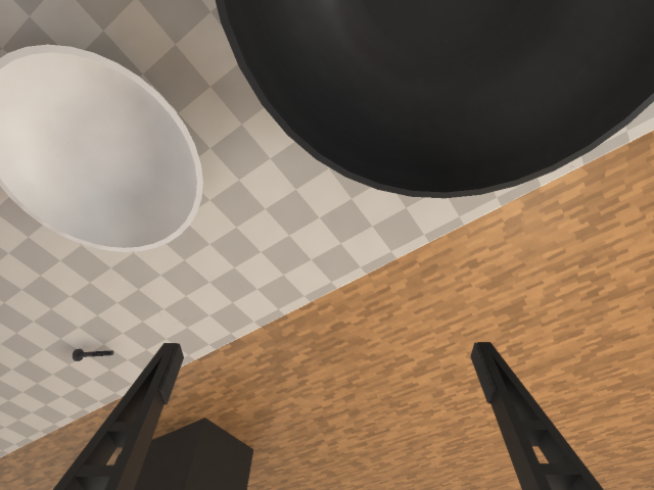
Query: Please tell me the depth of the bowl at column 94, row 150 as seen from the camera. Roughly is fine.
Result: 0.22 meters
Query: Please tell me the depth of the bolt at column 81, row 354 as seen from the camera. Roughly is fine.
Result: 0.32 meters
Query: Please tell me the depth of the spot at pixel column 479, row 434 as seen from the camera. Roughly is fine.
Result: 1.95 meters
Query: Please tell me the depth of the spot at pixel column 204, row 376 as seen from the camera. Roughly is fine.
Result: 1.73 meters
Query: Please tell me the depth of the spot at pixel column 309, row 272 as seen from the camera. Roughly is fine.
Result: 0.27 meters
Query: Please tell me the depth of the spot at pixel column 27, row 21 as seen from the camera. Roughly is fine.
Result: 0.19 meters
